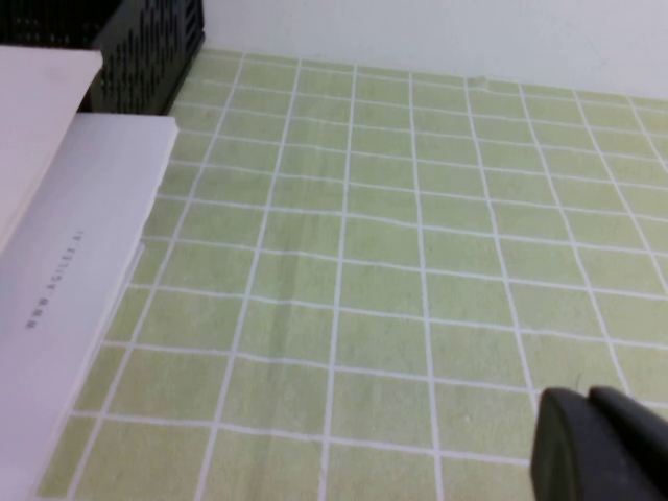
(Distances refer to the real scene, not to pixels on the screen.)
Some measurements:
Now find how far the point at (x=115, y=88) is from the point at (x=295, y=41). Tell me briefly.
I get 22 cm.
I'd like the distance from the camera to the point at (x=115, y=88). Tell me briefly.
Around 33 cm.
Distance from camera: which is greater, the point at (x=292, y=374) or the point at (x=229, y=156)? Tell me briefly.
That would be the point at (x=229, y=156).
